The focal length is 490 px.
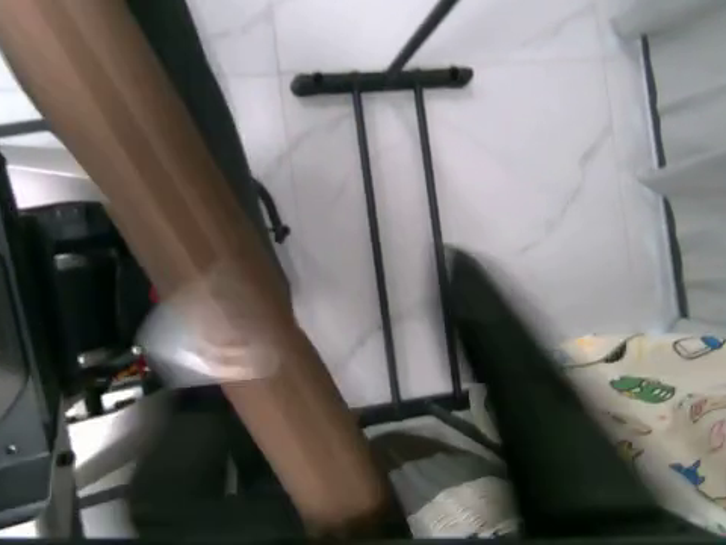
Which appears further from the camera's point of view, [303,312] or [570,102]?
[570,102]

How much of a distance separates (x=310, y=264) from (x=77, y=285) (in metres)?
0.474

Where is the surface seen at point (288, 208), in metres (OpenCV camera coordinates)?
(-0.164, -0.138, 1.044)

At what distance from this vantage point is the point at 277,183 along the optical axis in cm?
103.9

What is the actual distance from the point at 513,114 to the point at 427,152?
0.798ft

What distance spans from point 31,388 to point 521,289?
105.5 cm

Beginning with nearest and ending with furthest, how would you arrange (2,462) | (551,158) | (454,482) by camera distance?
(2,462)
(454,482)
(551,158)

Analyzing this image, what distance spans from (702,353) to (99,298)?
2.506 ft

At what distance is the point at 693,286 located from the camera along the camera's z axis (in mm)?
1265

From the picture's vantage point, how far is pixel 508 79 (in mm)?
1193

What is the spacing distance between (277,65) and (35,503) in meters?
0.959

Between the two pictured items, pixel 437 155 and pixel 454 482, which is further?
pixel 437 155

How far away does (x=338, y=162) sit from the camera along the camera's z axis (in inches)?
42.30

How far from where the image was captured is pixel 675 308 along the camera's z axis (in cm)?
129.6

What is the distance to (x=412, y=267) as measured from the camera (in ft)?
3.658

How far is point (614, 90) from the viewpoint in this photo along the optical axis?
1.267 metres

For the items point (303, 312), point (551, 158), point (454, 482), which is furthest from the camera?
point (551, 158)

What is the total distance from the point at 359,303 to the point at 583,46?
845mm

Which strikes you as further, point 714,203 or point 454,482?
point 714,203

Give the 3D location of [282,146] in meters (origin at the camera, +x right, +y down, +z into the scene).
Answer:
(-0.177, -0.273, 1.043)

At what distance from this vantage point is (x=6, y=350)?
11.97 inches

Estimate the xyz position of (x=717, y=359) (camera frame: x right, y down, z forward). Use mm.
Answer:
(311, 77, 459)

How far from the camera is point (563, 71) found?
4.044 feet
